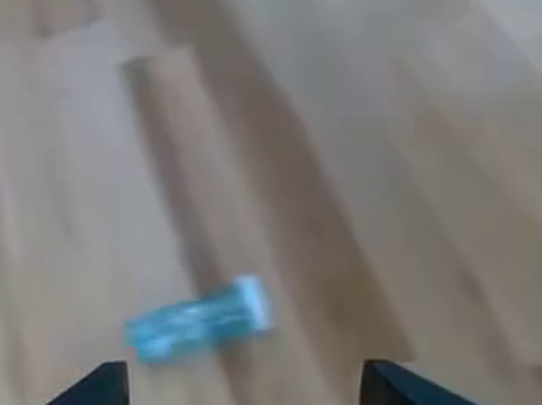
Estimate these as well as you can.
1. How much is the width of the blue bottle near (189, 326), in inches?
Maybe 0.9 inches.
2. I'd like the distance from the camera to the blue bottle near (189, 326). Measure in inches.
The depth is 11.6 inches.
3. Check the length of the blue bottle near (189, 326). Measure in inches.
2.7 inches, roughly.
